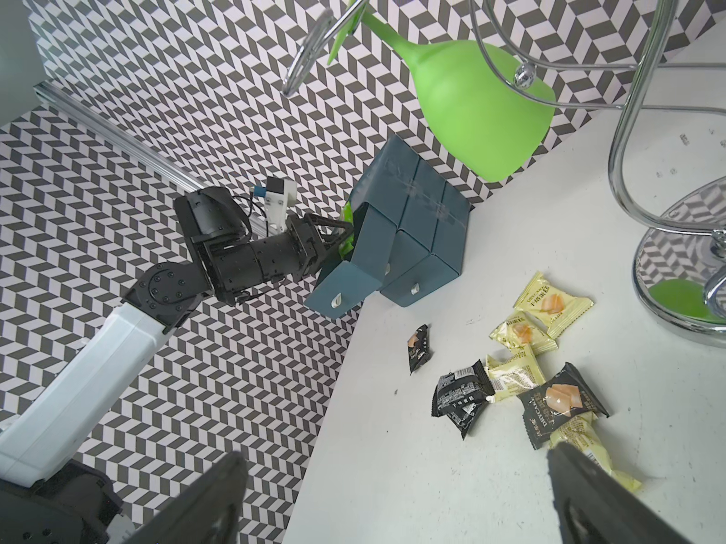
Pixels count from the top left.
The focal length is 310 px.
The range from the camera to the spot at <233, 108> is 686 mm.
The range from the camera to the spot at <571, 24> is 420 mm.
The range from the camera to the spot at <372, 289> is 488 mm.
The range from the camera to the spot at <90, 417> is 344 mm.
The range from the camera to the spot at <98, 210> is 784 mm.
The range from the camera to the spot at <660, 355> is 240 mm.
